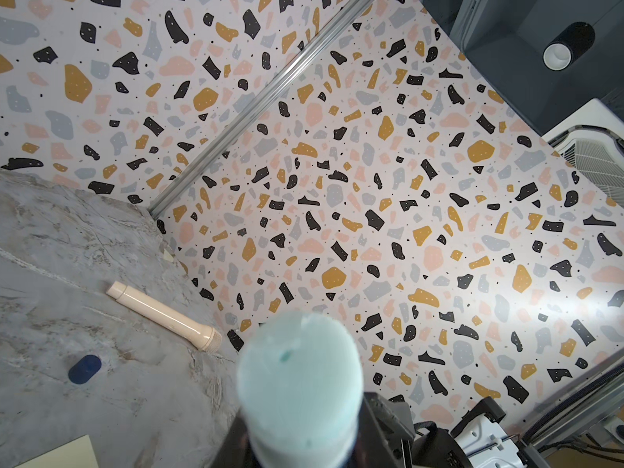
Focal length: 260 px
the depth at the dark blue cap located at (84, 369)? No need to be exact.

32 centimetres.

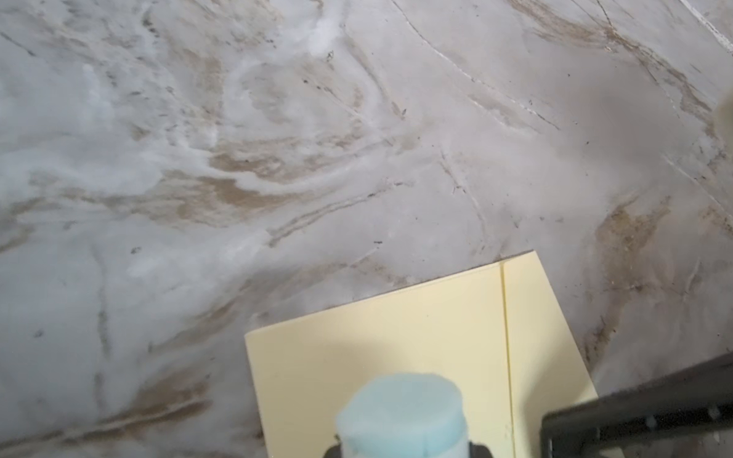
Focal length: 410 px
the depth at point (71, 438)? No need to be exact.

11 centimetres.

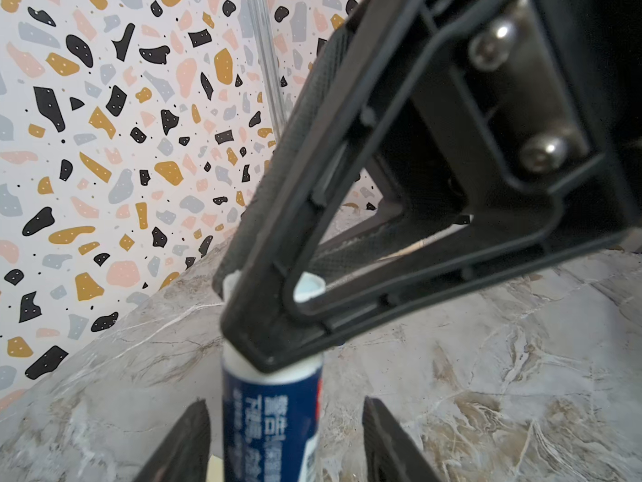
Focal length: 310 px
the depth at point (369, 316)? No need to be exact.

7 centimetres.

